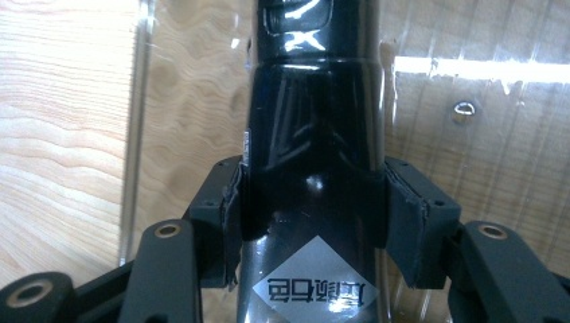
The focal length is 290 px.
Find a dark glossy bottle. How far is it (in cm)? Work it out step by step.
Location: (313, 221)
Endpoints: (243, 161), (382, 161)
Apparent span = 382 - 243 = 139 px
Physical span ≈ 4.0 cm
Depth = focal length × physical span / apparent span = 290 × 4.0 / 139 = 8.3 cm
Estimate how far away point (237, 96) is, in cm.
14.5
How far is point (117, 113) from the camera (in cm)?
18.2
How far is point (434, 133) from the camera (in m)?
0.113
